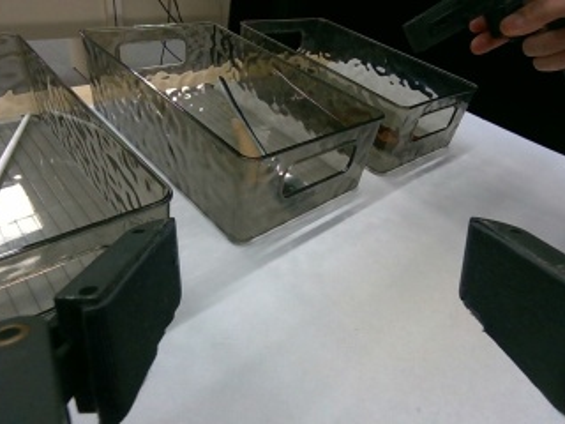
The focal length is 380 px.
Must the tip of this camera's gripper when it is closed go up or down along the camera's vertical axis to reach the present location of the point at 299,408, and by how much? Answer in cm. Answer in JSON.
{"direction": "down", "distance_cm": 9.6}

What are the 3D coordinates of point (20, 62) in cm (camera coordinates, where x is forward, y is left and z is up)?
(33.7, 22.9, 13.0)

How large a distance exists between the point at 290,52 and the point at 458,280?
0.295 m

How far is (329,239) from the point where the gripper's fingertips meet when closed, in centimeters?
19.7

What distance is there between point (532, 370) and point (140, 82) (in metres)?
0.313

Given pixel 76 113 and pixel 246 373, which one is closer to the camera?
pixel 246 373

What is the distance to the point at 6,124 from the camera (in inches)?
14.01

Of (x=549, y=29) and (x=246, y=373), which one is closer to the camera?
(x=246, y=373)

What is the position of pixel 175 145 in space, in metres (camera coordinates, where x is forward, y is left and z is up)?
(0.301, 0.083, 0.052)

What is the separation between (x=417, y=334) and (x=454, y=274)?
0.075m

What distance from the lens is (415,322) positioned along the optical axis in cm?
25.7

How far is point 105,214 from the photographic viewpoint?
11.24 inches

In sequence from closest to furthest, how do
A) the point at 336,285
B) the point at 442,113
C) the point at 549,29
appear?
the point at 336,285, the point at 549,29, the point at 442,113

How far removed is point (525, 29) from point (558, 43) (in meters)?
0.033

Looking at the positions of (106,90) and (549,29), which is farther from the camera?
(106,90)

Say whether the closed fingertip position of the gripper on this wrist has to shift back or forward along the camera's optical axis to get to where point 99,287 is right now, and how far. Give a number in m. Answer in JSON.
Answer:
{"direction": "back", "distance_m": 0.049}

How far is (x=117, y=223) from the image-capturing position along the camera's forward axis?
0.183m

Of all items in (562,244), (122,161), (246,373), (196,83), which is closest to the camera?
(246,373)

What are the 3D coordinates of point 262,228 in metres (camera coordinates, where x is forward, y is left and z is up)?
(0.293, 0.015, -0.013)

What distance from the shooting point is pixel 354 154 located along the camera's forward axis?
32.2 centimetres

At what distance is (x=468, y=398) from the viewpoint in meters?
0.220

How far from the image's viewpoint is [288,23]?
527 mm

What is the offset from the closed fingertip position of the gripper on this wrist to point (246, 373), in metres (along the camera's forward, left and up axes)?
(0.099, 0.032, -0.082)

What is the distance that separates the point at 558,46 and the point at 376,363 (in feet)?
0.924

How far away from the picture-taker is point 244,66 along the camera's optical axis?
1.431ft

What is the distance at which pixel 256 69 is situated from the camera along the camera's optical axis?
423 mm

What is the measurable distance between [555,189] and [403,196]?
0.671ft
